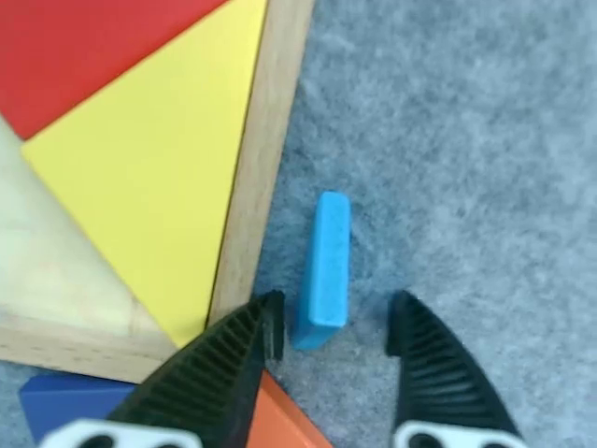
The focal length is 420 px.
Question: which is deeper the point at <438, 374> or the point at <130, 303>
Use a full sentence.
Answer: Between the point at <438, 374> and the point at <130, 303>, the object deeper in the scene is the point at <130, 303>.

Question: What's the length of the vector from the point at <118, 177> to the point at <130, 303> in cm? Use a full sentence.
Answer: The distance separating the point at <118, 177> and the point at <130, 303> is roughly 3.7 cm.

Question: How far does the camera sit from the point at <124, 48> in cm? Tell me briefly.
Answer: The point at <124, 48> sits 9.5 cm from the camera.

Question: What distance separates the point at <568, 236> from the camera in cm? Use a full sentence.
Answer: Relative to the camera, the point at <568, 236> sits at a depth of 11.1 cm.

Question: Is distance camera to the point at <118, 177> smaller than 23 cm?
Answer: yes

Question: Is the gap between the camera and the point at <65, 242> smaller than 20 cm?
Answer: yes

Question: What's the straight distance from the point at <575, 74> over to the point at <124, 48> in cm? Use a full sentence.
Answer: In the real scene, the point at <575, 74> and the point at <124, 48> are separated by 10.5 cm, point to point.

